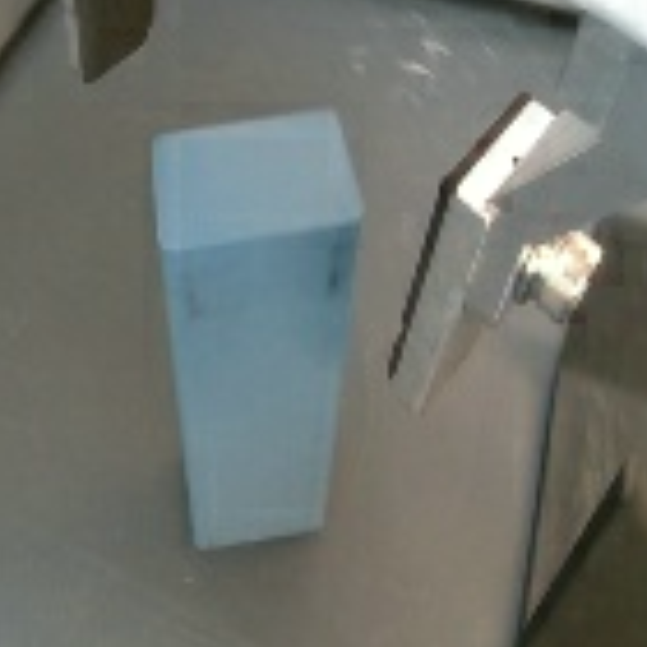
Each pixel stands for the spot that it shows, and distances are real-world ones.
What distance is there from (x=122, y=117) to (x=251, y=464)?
0.162 meters

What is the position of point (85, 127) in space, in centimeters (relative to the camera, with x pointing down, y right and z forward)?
(-6.3, -10.2, 29.9)

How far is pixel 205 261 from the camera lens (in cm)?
14.0

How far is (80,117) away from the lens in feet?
0.990

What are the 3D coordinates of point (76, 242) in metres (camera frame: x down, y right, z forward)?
(-0.023, -0.095, 0.268)

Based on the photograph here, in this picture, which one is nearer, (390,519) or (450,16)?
(390,519)

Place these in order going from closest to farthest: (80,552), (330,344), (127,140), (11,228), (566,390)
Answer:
(330,344) → (80,552) → (566,390) → (11,228) → (127,140)

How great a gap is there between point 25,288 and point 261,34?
0.478ft

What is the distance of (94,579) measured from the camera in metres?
0.207

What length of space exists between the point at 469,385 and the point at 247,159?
126 mm

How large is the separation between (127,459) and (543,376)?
0.457 feet

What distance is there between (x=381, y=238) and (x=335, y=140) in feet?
0.419

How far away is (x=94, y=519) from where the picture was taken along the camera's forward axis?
0.216m

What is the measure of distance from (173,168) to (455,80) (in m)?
0.207

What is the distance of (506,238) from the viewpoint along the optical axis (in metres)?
0.110

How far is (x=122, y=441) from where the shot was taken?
9.05 inches

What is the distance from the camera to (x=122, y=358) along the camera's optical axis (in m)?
0.245

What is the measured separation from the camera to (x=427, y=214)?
0.944 feet

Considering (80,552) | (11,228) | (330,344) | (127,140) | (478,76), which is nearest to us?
(330,344)

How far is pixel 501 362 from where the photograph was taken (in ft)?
0.843

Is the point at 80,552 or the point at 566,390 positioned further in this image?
the point at 566,390

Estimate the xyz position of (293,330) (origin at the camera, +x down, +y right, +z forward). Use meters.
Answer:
(0.001, -0.007, 0.159)

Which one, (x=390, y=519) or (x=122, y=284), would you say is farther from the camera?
(x=122, y=284)
